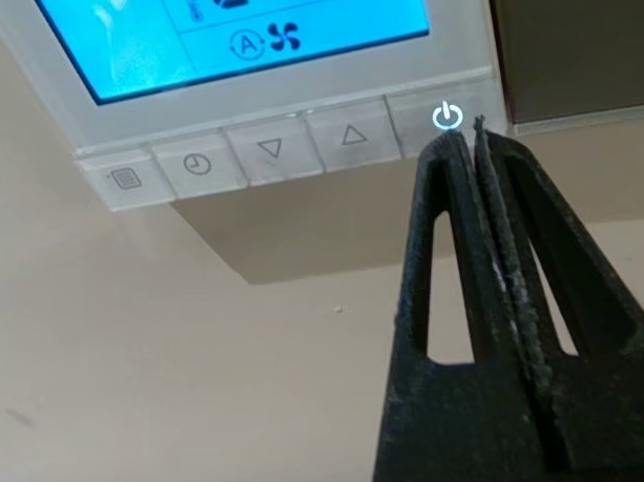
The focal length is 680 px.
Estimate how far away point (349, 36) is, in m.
0.12
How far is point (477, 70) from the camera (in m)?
0.12
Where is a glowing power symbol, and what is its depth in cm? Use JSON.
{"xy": [444, 118], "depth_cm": 12.8}
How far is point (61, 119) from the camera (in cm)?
13.1
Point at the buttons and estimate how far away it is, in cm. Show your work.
Pixel: (277, 150)
Edge pixels: (237, 157), (313, 143)
Size in pixels = √((313 − 237)² + (157 − 143)²) = 77 px
Physical size ≈ 1.6 cm
Depth = focal length × physical size / size in pixels = 680 × 1.6 / 77 = 14.1 cm
